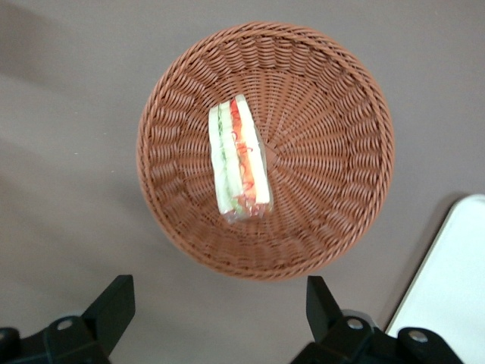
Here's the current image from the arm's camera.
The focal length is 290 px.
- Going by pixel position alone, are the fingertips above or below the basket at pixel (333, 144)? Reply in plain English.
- In the frame, the fingertips are below the basket at pixel (333, 144).
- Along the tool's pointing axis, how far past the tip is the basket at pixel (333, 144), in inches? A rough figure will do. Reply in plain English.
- Looking down the gripper's axis, the fingertips are behind the basket at pixel (333, 144) by 9 in.
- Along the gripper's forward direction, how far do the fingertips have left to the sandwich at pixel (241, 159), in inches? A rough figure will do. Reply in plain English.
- Looking down the gripper's axis, the fingertips are behind the sandwich at pixel (241, 159) by 5 in.
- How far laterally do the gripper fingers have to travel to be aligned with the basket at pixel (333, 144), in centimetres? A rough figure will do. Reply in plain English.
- The side-to-side move that centers the gripper on the basket at pixel (333, 144) is 13 cm to the right.
